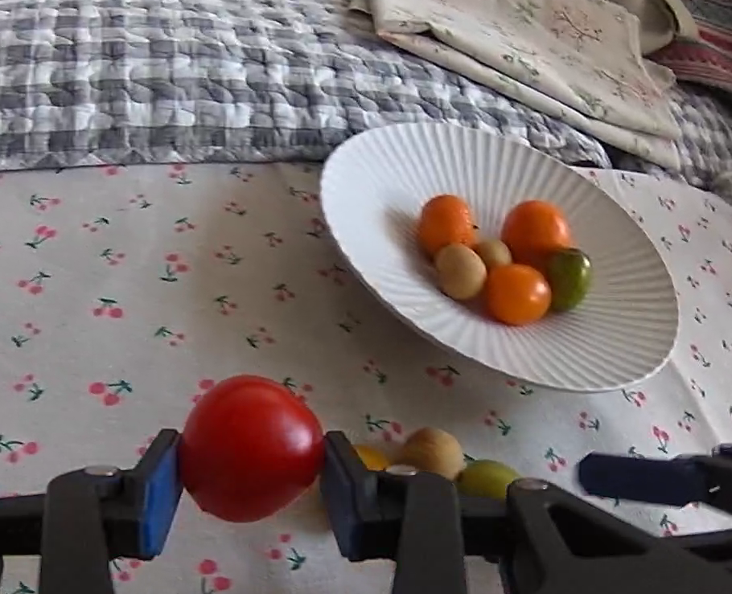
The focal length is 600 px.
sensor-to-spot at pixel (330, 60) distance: 0.41 m
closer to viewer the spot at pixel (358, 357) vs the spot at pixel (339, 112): the spot at pixel (358, 357)
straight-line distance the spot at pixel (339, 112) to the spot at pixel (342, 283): 0.14 m
